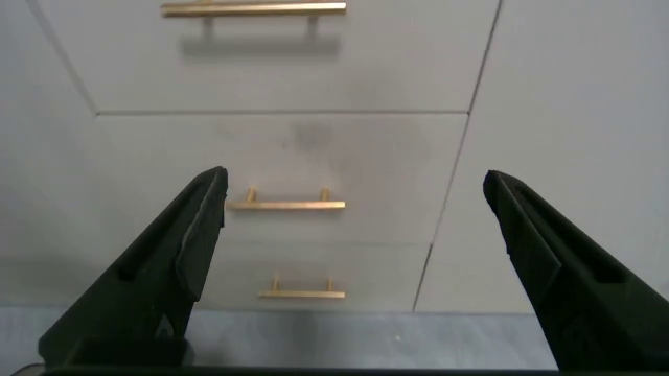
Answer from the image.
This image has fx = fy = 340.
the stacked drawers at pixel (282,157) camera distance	16.1 inches
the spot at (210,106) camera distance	14.1 inches
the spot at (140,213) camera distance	19.1 inches
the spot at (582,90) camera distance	14.0 inches
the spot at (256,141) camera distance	15.4 inches
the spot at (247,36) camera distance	12.2 inches
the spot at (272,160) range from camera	16.2 inches
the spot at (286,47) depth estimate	12.5 inches
